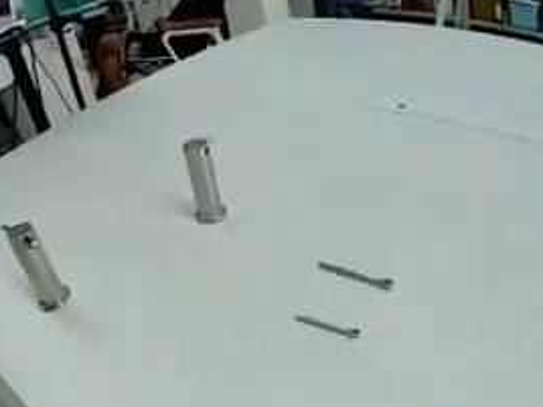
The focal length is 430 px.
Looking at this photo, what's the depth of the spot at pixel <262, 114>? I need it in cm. ~52.0 cm
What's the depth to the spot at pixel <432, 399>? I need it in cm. ~19.2 cm
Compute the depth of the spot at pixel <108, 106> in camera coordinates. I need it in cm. ~64.2 cm
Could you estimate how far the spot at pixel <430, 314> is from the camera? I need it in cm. ~23.9 cm
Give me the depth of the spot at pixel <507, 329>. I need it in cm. ~22.2 cm
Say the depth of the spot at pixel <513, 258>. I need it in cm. ~27.1 cm
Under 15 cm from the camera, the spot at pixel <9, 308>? no
